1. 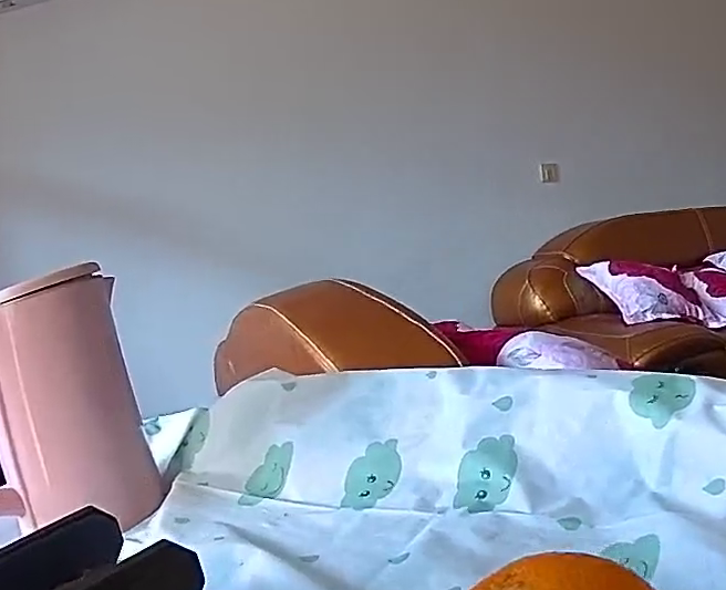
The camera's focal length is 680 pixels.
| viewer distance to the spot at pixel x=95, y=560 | 17cm |
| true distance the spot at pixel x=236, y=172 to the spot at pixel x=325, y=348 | 136cm |
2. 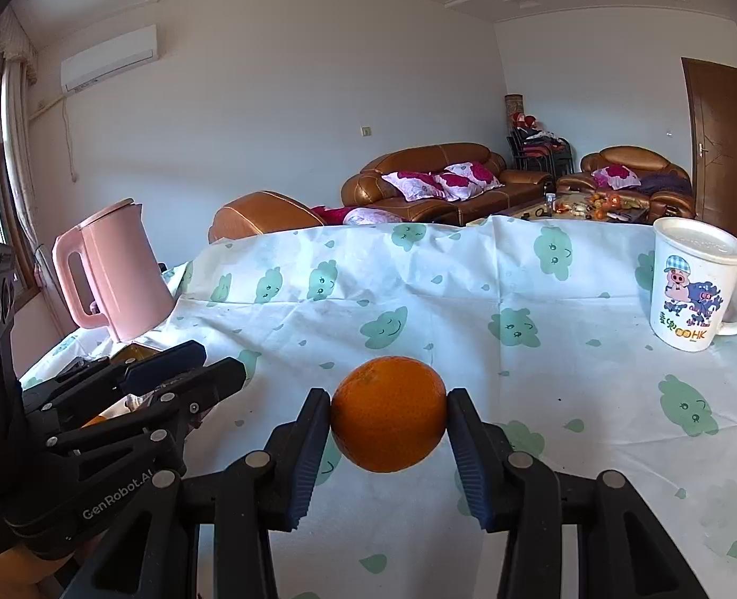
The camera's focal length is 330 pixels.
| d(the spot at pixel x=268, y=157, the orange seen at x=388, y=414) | 269cm |
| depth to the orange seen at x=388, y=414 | 10cm |
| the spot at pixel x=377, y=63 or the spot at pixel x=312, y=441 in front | the spot at pixel x=312, y=441 |
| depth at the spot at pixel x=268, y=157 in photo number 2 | 237cm |
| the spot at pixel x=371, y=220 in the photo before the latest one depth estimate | 278cm |
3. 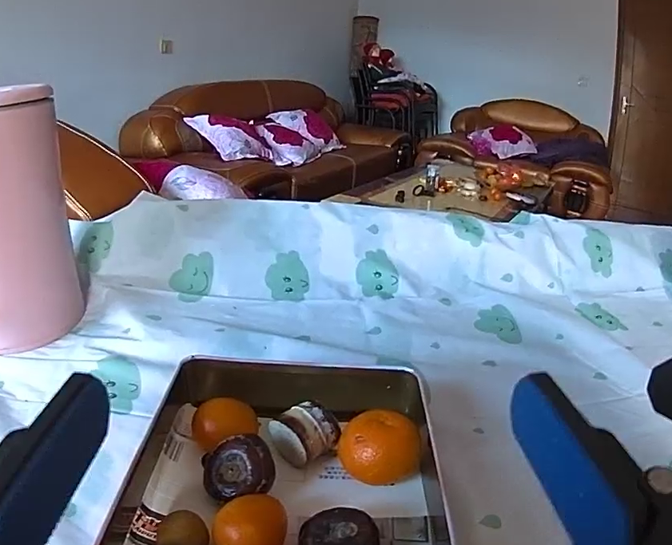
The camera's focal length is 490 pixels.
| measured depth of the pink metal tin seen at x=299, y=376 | 30cm |
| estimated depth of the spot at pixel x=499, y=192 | 219cm |
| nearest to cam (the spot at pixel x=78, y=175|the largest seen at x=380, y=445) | the largest seen at x=380, y=445 |
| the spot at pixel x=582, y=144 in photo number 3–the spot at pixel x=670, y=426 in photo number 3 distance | 377cm |
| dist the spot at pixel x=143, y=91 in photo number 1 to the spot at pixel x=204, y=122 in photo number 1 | 28cm |
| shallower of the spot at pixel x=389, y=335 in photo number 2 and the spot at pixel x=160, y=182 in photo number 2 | the spot at pixel x=389, y=335 in photo number 2 |
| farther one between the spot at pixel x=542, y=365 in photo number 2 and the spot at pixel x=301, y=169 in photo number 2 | the spot at pixel x=301, y=169 in photo number 2 |
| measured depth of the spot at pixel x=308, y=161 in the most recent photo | 291cm |
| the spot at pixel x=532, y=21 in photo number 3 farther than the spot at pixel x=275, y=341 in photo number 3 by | 340cm |
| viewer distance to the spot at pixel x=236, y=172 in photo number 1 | 260cm |
